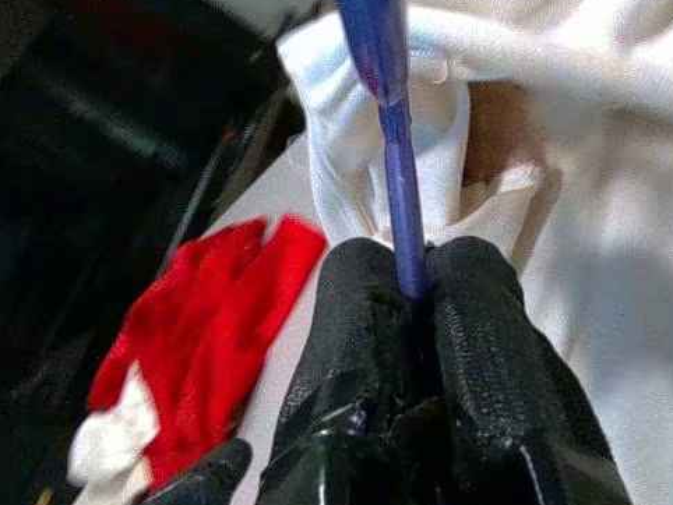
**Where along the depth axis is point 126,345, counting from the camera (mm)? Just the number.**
649

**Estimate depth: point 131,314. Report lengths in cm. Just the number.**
67.9

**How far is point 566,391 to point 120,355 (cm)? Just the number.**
65.2

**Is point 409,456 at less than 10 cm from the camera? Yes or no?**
Yes.

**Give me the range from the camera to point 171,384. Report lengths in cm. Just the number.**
54.6

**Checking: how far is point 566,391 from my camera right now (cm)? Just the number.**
6.2

